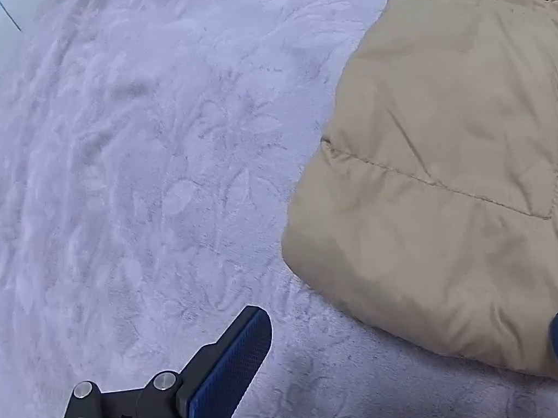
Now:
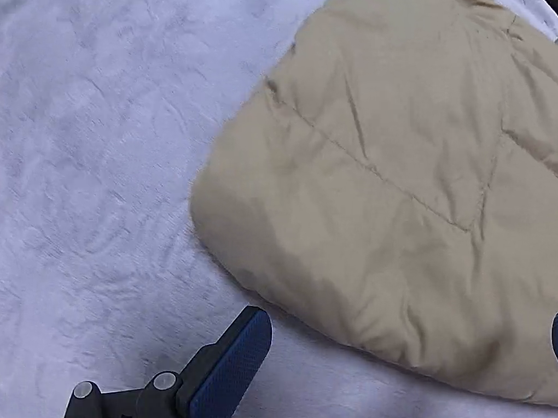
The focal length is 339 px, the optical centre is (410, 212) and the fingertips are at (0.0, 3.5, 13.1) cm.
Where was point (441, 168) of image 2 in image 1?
[508, 162]
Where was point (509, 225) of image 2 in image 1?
out of view
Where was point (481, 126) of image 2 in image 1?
[535, 106]
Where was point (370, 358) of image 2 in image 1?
[486, 364]
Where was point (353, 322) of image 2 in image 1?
[441, 332]
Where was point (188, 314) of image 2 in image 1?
[311, 347]
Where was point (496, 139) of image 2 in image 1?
out of view
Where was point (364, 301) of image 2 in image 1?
[449, 312]
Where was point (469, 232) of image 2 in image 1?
[550, 219]
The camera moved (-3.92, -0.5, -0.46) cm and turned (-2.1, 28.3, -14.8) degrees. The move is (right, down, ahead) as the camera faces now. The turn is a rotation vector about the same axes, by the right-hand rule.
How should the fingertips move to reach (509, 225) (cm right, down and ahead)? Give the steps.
Match in image 1: out of view, so can't triangulate
Depth ~ 17.4 cm
Right of the camera ~ 5.3 cm
Down from the camera ~ 0.7 cm
From the fingertips = (right, down, depth) - fingertips = (5.3, 0.7, 17.4) - (0.0, 3.5, 13.1) = (5.3, -2.8, 4.3) cm
Would the fingertips close on that exact spot? no
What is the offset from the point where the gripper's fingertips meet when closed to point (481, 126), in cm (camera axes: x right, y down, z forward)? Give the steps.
Match in image 1: (535, 106)
Lens distortion: too large to triangulate
Depth ~ 17.6 cm
Right of the camera ~ 3.8 cm
Down from the camera ~ -4.7 cm
From the fingertips = (right, down, depth) - fingertips = (3.8, -4.7, 17.6) - (0.0, 3.5, 13.1) = (3.8, -8.2, 4.5) cm
Would the fingertips close on that exact spot? no
